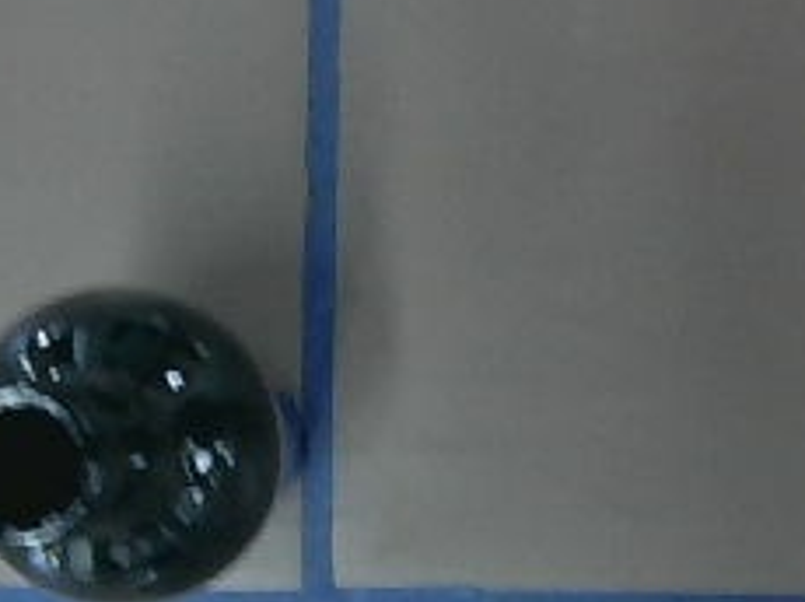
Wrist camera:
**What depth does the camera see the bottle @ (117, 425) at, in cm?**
It's roughly 33.9 cm from the lens.

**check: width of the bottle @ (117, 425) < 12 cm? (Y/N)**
Y

